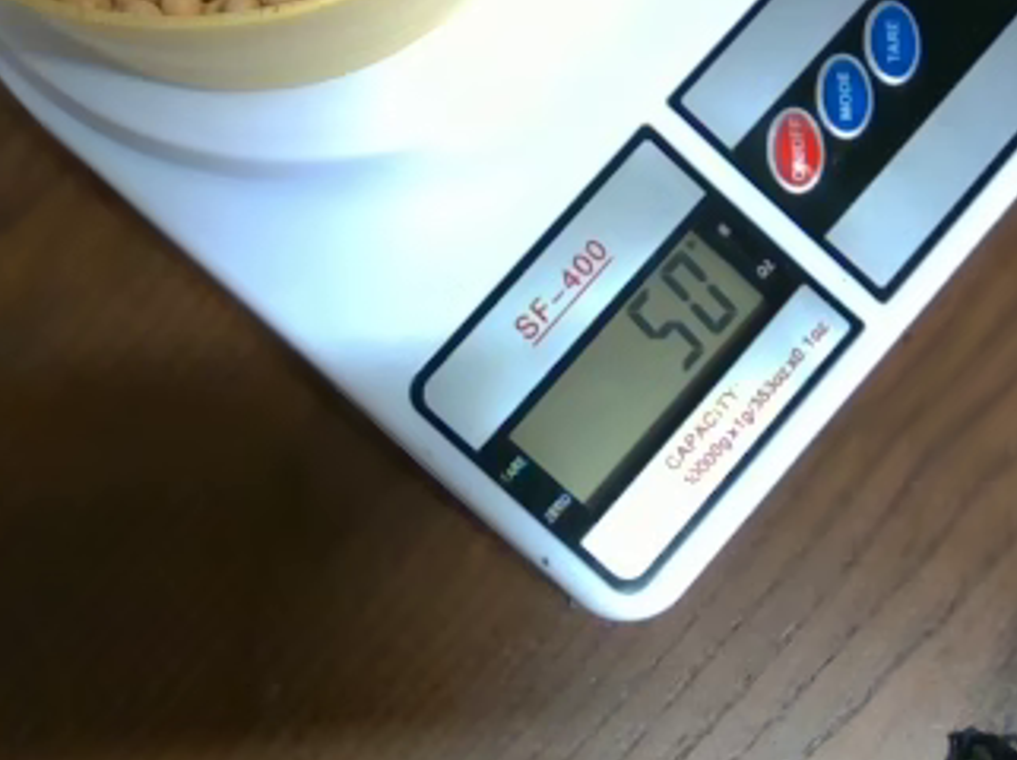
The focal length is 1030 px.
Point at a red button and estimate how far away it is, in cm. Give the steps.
Pixel: (796, 153)
Opposite edges: (795, 109), (795, 191)
Apparent span = 191 − 109 = 82 px
Physical span ≈ 1.5 cm
Depth = focal length × physical span / apparent span = 1030 × 1.5 / 82 = 18.8 cm
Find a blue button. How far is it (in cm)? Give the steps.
Pixel: (891, 39)
Opposite edges: (893, 1), (893, 83)
Apparent span = 83 − 1 = 82 px
Physical span ≈ 1.6 cm
Depth = focal length × physical span / apparent span = 1030 × 1.6 / 82 = 20.1 cm
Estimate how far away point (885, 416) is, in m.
0.194
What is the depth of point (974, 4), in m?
0.193
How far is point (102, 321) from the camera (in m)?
0.194
